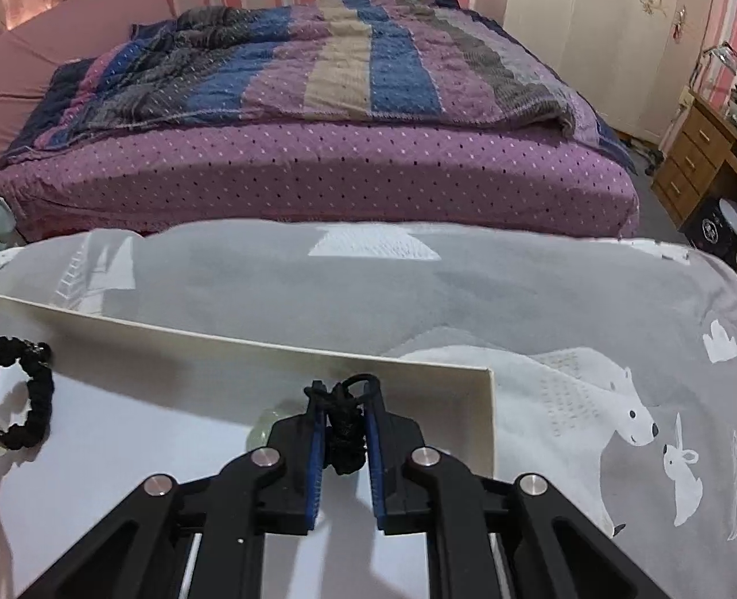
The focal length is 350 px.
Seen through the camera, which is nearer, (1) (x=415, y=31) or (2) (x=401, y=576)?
(2) (x=401, y=576)

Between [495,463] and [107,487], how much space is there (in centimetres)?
16.4

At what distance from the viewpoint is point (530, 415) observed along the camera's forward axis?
0.478 feet

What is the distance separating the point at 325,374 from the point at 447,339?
0.066 m

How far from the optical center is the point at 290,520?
0.060 meters

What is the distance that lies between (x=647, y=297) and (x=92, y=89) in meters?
1.602

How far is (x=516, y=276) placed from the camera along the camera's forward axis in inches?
7.43

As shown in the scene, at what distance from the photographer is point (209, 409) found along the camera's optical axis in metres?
0.138

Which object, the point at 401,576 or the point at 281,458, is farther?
the point at 401,576

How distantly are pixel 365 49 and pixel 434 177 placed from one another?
1.960ft

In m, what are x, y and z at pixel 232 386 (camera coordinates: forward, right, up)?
(0.133, -0.055, -0.036)

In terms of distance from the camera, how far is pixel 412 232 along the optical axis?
0.667ft

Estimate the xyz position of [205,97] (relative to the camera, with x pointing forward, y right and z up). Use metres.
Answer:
(0.740, -0.415, 0.527)

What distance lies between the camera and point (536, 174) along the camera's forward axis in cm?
72.5

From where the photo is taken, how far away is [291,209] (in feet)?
2.683

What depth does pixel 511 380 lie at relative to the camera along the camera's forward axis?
155mm
